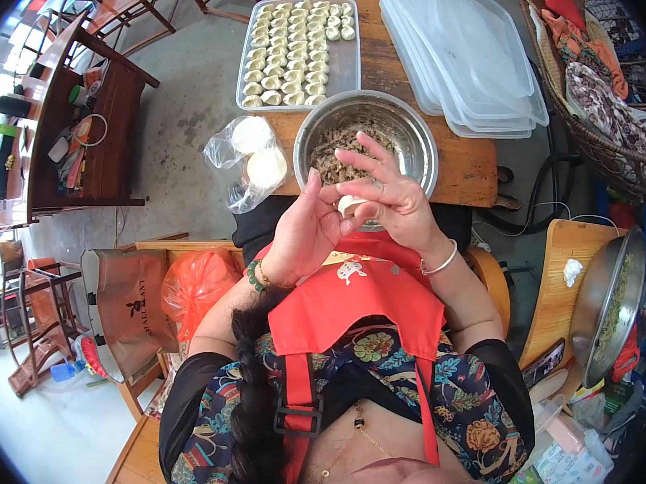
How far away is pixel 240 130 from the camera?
43.8 centimetres

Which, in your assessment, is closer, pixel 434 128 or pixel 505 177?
pixel 434 128

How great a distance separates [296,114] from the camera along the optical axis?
0.470 m

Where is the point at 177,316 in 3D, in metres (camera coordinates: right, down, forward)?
(-0.366, 0.189, 0.529)

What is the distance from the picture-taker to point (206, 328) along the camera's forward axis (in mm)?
339

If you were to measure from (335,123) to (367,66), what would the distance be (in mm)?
181

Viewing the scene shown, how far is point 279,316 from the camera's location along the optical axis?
0.268 m

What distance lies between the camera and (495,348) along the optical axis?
24.8cm

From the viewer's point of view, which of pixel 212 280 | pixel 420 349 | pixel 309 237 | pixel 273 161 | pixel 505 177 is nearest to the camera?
pixel 420 349

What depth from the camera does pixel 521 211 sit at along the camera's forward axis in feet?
3.289

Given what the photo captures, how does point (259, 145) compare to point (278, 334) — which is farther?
point (259, 145)

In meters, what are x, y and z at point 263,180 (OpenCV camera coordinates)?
(-0.106, -0.111, 0.431)

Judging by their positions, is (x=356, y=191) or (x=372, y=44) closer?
(x=356, y=191)

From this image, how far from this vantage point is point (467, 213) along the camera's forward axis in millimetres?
530

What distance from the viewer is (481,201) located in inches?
18.87

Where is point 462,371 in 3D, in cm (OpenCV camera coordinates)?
(14.4, 13.4, 20.3)

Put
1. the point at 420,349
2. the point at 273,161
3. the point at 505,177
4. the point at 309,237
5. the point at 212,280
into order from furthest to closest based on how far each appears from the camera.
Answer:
the point at 505,177
the point at 212,280
the point at 273,161
the point at 309,237
the point at 420,349

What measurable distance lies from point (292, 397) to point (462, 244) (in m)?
0.541

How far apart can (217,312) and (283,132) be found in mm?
367

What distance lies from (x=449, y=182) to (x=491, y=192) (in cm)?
12.4

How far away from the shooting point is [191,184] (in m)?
1.040

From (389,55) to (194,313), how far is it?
76.8 cm

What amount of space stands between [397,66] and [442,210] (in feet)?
1.148
